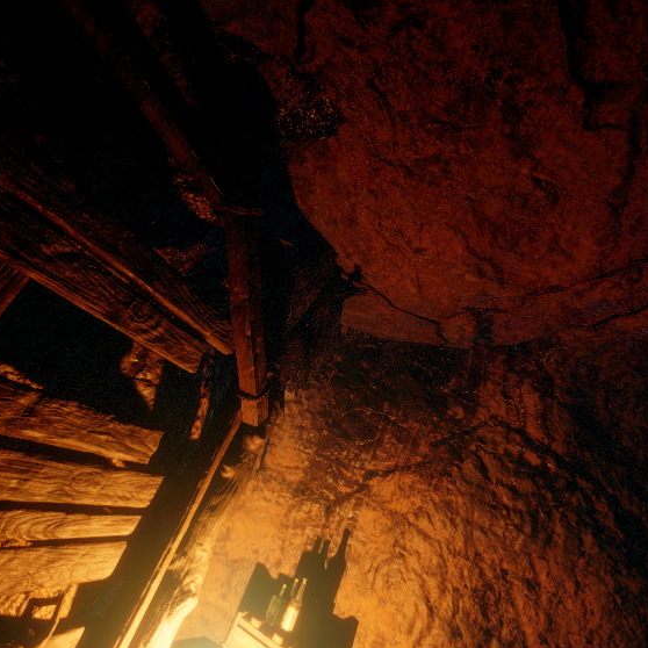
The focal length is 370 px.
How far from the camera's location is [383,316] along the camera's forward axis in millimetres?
4801

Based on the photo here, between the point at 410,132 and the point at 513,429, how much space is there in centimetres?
330

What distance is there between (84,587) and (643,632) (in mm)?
4630

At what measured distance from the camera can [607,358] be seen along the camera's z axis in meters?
3.53

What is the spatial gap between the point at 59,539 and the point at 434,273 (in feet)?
11.3

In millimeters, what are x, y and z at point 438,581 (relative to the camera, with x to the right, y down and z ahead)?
(1156, 2593, 3643)

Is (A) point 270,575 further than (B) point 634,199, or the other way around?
(A) point 270,575

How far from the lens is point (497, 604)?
11.4 feet

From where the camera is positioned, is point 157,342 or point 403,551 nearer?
point 157,342

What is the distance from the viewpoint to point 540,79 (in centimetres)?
163

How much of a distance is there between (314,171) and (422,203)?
89 cm

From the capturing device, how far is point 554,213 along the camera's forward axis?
7.43 ft

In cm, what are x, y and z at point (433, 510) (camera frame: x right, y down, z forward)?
(120, 203, 396)

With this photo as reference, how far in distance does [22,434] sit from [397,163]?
2.64 m

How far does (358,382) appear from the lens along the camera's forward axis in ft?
17.1

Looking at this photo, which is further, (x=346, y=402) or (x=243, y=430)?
(x=346, y=402)

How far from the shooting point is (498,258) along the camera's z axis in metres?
2.86

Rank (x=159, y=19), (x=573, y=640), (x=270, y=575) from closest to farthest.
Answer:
1. (x=159, y=19)
2. (x=573, y=640)
3. (x=270, y=575)

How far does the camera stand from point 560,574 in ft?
11.3

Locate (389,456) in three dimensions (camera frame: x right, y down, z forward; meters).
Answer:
(0.83, 1.68, 4.61)

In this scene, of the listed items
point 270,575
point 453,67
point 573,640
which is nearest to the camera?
point 453,67

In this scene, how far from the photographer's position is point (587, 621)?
327 centimetres

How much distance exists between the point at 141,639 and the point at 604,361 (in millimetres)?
4734
